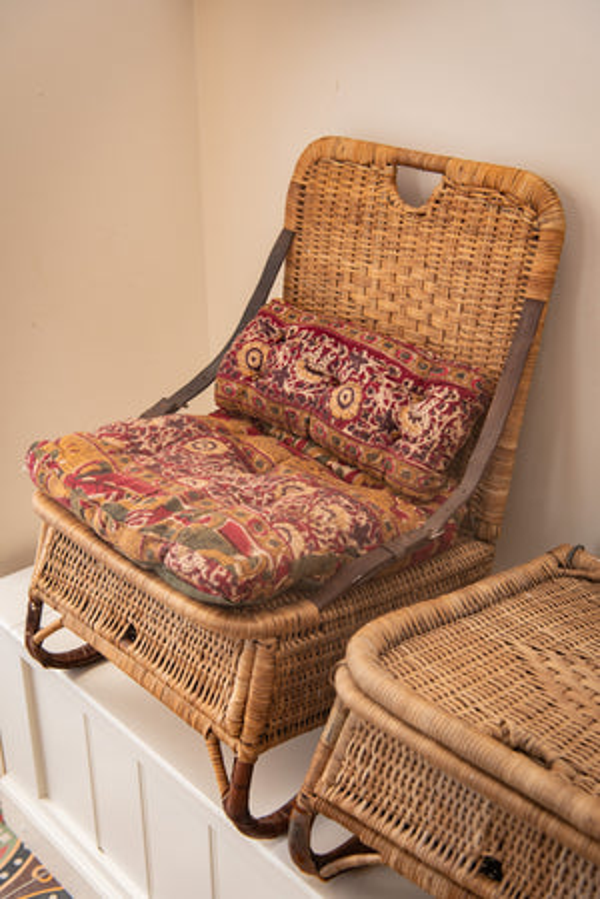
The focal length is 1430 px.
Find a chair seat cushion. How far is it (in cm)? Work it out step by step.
Position in the image: (221, 504)
Edge pixels: (29, 468), (453, 536)
Span in pixels = √((453 - 29)² + (536 - 468)²) = 429 px
Real span ≈ 49.2 cm
Depth = focal length · real span / span in pixels = 1430 · 49.2 / 429 = 164.0 cm
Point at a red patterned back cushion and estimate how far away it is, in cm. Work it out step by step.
Position in the image: (355, 394)
Edge pixels: (231, 348), (467, 436)
Span in pixels = √((467 - 231)² + (436 - 348)²) = 252 px
Real span ≈ 31.5 cm
Depth = focal length · real span / span in pixels = 1430 · 31.5 / 252 = 178.8 cm
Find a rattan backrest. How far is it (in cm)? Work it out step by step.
Position in the image: (425, 262)
Edge pixels: (317, 142), (529, 382)
Span in pixels = √((529 - 317)² + (382 - 142)²) = 320 px
Real span ≈ 41.2 cm
Depth = focal length · real span / span in pixels = 1430 · 41.2 / 320 = 184.1 cm
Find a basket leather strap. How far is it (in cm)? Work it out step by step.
Position in the image: (469, 476)
Edge pixels: (321, 608), (541, 304)
Span in pixels = √((541 - 321)² + (608 - 304)²) = 375 px
Real span ≈ 44.1 cm
Depth = focal length · real span / span in pixels = 1430 · 44.1 / 375 = 168.2 cm
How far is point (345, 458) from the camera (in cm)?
180.0
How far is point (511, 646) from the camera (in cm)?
152.3
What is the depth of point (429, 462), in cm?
171.2
